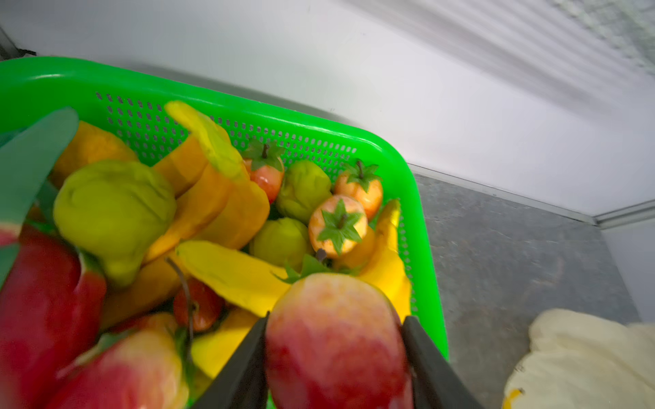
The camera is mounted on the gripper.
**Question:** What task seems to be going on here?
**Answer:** Picking up or placing fake fruit

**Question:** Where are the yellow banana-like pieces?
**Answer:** They are in the green plastic basket, among other fruits and vegetables.

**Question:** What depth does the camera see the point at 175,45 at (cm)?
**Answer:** 26.4

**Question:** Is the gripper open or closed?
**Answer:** The gripper is closed around a round red fruit.

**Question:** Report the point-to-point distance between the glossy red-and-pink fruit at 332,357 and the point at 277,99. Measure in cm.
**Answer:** 31.8

